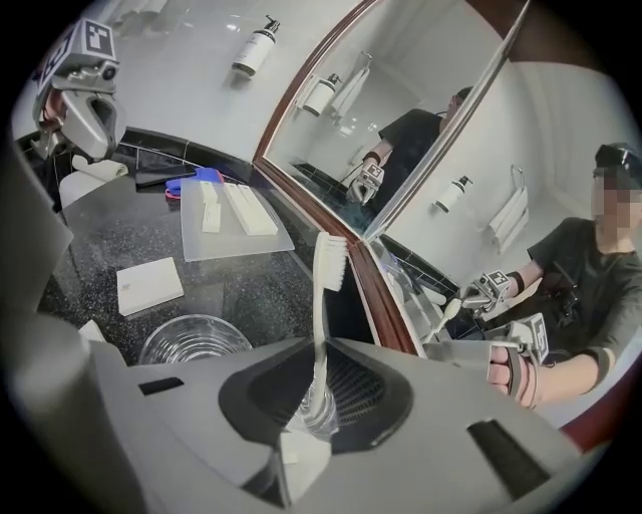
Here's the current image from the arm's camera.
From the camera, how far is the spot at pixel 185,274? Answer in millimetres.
Seen from the camera, the spot at pixel 185,274 lies at a depth of 174 millimetres.

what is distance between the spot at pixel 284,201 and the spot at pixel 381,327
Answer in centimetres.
The Euclidean distance from the spot at pixel 284,201 to the spot at pixel 381,327 measures 31.5 centimetres.

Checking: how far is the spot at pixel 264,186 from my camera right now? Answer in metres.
The spot at pixel 264,186 appears at a camera distance of 0.363 metres.

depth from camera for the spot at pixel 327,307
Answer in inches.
Looking through the camera, the spot at pixel 327,307 is about 10.4 inches away.

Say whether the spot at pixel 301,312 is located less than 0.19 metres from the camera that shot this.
no

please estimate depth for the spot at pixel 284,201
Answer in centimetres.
The spot at pixel 284,201 is at a depth of 32.9 centimetres.

